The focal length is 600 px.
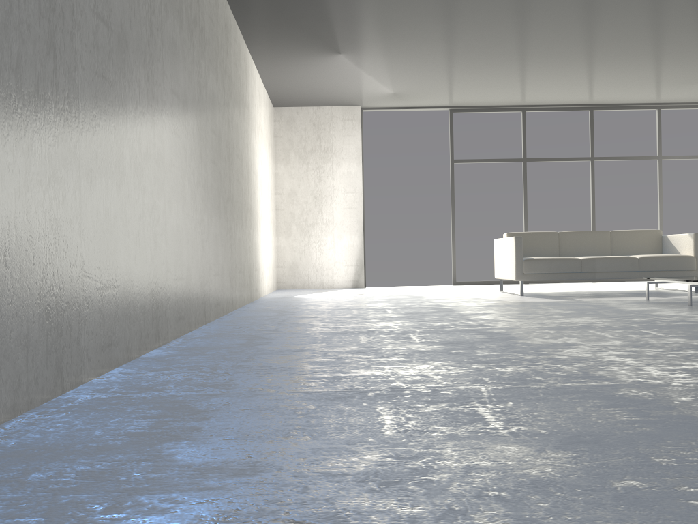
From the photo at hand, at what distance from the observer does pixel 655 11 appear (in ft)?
17.2

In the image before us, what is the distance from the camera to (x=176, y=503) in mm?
1009

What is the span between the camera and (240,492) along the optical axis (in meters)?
1.05

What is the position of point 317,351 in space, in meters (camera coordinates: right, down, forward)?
(-0.14, 0.39, 2.64)

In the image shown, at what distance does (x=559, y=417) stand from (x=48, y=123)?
1.66 metres

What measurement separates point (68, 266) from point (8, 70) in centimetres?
62

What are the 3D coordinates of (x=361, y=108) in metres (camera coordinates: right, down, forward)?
(0.18, -2.13, 8.42)

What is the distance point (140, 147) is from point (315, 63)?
4.18 m

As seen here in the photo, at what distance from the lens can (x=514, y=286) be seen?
25.5ft

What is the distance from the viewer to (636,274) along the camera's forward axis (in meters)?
5.98

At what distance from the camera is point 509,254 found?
615 cm

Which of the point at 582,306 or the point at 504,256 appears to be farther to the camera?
the point at 504,256

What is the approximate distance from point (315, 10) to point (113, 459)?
461 cm

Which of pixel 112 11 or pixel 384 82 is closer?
pixel 112 11

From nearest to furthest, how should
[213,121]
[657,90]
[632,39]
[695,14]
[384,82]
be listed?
1. [213,121]
2. [695,14]
3. [632,39]
4. [384,82]
5. [657,90]

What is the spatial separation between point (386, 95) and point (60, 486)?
724 centimetres

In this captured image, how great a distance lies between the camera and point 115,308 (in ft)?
7.63

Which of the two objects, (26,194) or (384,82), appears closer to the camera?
(26,194)

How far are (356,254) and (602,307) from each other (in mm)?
4201

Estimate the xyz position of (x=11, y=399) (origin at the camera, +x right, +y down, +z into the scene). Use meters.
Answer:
(-0.88, 0.36, 1.58)

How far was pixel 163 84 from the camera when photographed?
9.97ft

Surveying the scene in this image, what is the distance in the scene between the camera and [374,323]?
3721 millimetres

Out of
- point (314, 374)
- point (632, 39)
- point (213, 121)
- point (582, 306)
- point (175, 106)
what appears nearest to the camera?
point (314, 374)
